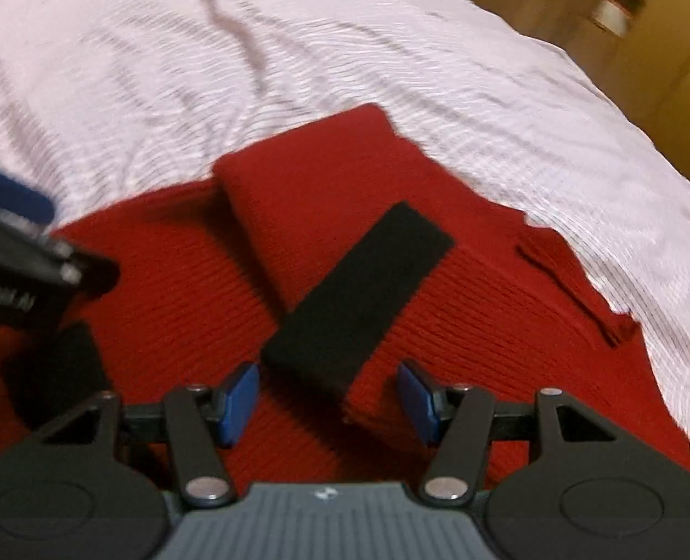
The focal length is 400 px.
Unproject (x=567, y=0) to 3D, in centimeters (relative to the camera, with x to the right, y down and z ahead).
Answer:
(172.3, -209.9, 221.1)

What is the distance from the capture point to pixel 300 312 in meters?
0.17

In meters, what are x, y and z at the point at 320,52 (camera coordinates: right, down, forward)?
(-0.025, -0.244, 0.390)

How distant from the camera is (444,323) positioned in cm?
18.1

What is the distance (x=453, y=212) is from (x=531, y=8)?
333.4 centimetres

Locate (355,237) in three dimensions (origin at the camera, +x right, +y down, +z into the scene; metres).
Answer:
(0.005, -0.023, 0.216)

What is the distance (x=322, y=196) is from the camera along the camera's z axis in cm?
22.8

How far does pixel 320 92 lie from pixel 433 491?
358mm

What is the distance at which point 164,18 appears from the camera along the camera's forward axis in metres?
0.36

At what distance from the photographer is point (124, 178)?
217 mm

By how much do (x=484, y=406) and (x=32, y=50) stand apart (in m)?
0.47

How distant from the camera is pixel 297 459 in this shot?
158mm

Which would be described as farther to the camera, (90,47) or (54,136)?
(90,47)

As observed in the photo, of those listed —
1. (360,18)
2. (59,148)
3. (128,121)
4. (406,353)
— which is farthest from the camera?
(360,18)

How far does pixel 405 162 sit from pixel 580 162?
388 millimetres

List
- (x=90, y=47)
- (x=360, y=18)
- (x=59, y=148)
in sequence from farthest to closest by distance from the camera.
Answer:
(x=360, y=18), (x=90, y=47), (x=59, y=148)

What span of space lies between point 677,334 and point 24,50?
0.73 m

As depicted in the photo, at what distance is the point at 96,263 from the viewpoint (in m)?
0.13

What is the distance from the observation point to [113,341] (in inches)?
6.19

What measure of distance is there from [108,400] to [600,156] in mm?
737

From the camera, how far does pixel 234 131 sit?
281 mm
